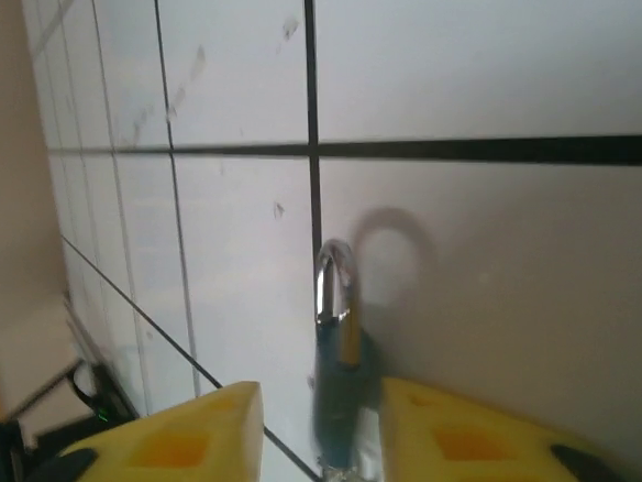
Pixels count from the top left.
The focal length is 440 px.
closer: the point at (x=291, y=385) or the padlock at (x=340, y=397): padlock at (x=340, y=397)
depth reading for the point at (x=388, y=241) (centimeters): 9.4
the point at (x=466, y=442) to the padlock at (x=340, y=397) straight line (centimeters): 4.0
